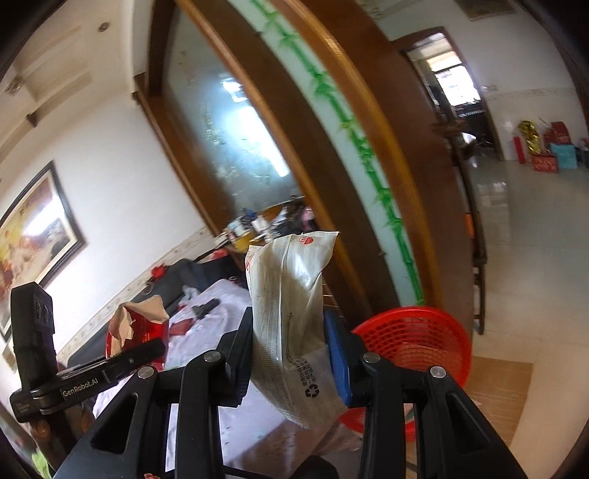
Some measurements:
Which is further into the scene, the red basket at pixel (x=423, y=338) or pixel (x=154, y=130)?
Answer: Pixel (x=154, y=130)
In this picture, how far from the camera is pixel (x=122, y=220)?
Answer: 163.7 centimeters
If you stretched a string from the red basket at pixel (x=423, y=338) straight to pixel (x=122, y=220), how long would it be?
Answer: 224.8 centimeters
Which is farther out, pixel (x=317, y=76) or pixel (x=469, y=197)?
Answer: Pixel (x=469, y=197)
